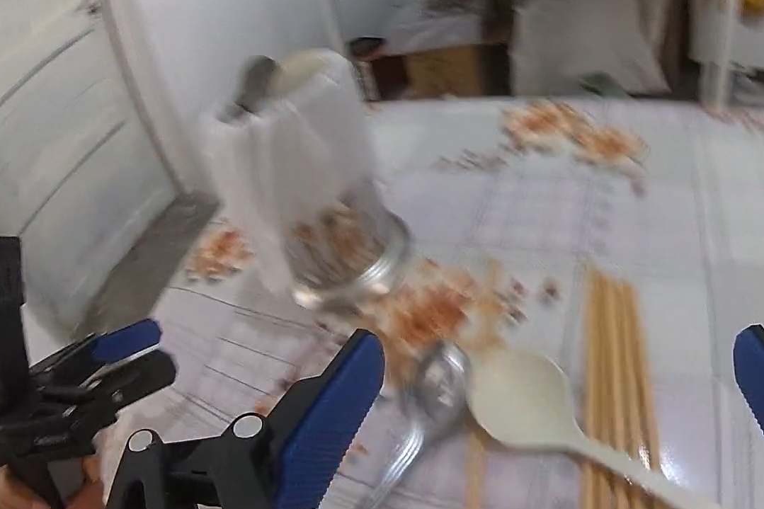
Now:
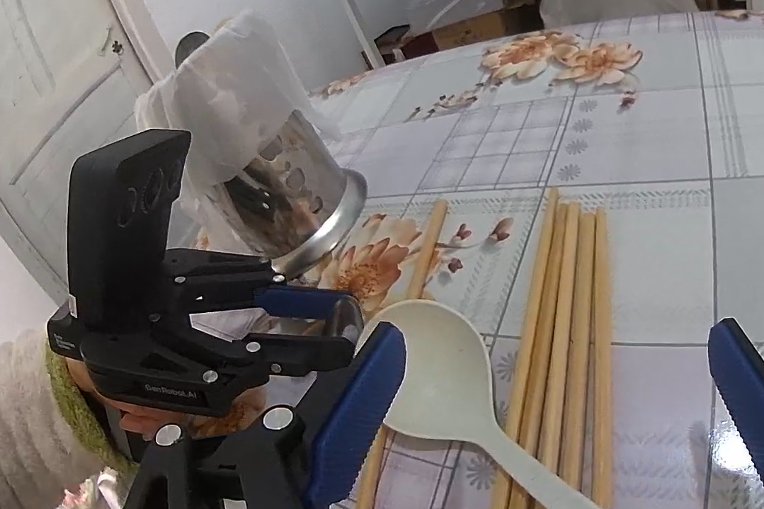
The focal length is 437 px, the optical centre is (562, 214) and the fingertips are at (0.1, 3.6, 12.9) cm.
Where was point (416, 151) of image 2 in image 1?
[455, 205]
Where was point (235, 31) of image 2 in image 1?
[336, 82]
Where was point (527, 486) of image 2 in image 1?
[621, 474]
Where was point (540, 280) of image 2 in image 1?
[592, 332]
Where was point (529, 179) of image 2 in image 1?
[566, 248]
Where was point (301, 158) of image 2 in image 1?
[366, 203]
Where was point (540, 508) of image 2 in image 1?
[624, 488]
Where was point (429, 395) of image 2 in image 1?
[521, 417]
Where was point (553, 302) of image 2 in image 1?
[606, 349]
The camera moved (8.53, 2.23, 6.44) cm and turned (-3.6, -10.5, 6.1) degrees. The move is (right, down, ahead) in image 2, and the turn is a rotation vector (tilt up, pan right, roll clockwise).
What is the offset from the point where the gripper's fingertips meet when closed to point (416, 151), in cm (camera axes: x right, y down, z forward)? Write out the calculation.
Match in image 1: (455, 205)
Lens distortion: small
With the camera's turn undone = (455, 205) rotated by (3.6, 10.5, -6.1) degrees = (535, 185)
Disparity in x = 535 − 416 = 119 px
Pixels from centre = 535 − 562 = -27 px
Depth = (focal length × move right − pixels from centre × move ahead) ÷ disparity = (437 × 8.53 − (-27) × 6.44) ÷ 119 = (3727.61 − (-173.88)) ÷ 119 = 3901.49 ÷ 119 = 32.8 cm
Right of the camera ≈ -11.5 cm
Down from the camera ≈ -5.0 cm
From the fingertips = (right, down, depth) − fingertips = (-11.5, -5.0, 32.8) − (0.1, 3.6, 12.9) = (-11.6, -8.6, 19.9) cm
Between the fingers? no
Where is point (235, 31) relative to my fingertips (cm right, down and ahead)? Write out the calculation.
Match in image 1: (336, 82)
Lens distortion: too large to triangulate
Depth ≈ 18.0 cm
Right of the camera ≈ -18.7 cm
Down from the camera ≈ -10.5 cm
From the fingertips = (right, down, depth) − fingertips = (-18.7, -10.5, 18.0) − (0.1, 3.6, 12.9) = (-18.8, -14.1, 5.1) cm
Between the fingers? no
